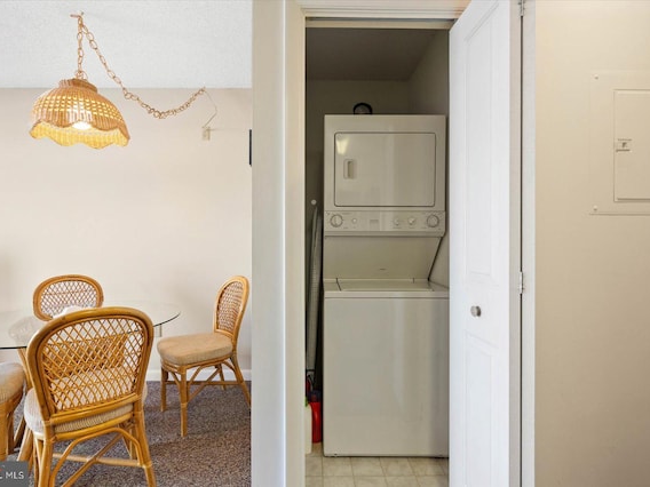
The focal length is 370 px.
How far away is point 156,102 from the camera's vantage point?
321cm

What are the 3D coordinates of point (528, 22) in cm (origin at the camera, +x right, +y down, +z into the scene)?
(66, -72, 121)

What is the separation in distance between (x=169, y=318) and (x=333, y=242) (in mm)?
1142

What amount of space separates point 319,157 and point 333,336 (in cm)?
149

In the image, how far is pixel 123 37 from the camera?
7.89ft

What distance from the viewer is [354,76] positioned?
115 inches

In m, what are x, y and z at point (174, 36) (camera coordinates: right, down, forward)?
(-1.00, -1.38, 2.41)

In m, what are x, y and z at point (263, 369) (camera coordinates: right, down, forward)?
(-0.24, 0.50, 1.44)

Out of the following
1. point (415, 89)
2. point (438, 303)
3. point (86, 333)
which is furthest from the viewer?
point (415, 89)

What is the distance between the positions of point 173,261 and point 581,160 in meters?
3.03

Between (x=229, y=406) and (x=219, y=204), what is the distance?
1.67m

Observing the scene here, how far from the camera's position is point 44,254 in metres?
3.19

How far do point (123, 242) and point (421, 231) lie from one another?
8.45 feet

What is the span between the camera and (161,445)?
2.17m

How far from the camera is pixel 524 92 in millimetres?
1226

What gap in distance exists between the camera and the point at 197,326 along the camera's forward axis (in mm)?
3288

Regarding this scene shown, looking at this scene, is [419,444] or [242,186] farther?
[242,186]

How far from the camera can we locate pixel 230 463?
6.67 ft

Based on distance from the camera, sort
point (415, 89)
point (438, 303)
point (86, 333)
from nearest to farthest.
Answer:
point (86, 333) < point (438, 303) < point (415, 89)

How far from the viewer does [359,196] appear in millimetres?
2207

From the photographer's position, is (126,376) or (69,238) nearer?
(126,376)

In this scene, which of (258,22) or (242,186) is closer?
(258,22)

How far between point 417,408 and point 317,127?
6.89ft
